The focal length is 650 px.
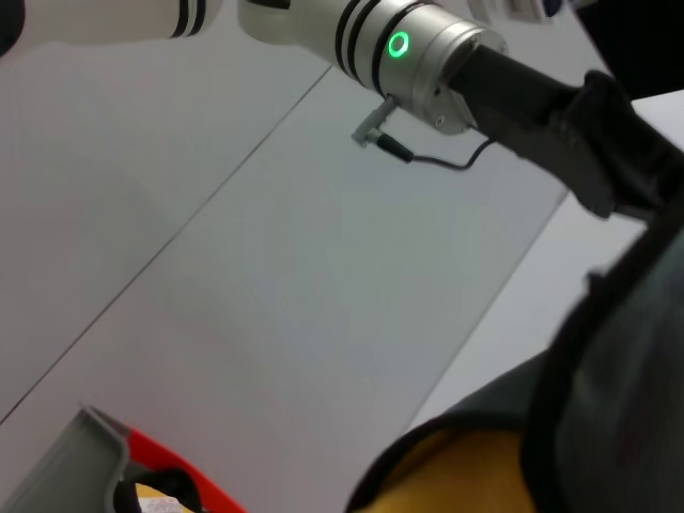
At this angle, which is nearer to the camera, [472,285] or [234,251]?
[234,251]

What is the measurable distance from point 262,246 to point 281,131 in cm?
12.7

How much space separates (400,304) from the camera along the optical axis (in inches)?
31.43

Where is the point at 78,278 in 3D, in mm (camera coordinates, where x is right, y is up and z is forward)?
(-259, -19, 624)

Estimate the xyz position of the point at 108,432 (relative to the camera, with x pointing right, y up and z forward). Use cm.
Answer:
(-16.0, -11.6, 43.6)

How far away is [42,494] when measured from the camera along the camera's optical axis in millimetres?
427

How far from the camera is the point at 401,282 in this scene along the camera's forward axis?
2.613 ft

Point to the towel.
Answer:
[461,470]

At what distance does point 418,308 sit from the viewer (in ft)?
2.662

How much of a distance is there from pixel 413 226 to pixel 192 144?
28.3cm

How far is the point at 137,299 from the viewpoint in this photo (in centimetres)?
65.2

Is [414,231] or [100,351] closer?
[100,351]

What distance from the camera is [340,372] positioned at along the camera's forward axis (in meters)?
0.767

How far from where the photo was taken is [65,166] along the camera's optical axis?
0.611 m

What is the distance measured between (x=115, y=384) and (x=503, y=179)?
1.736ft

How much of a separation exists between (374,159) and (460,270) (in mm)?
187

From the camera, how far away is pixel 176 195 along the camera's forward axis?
66.1cm
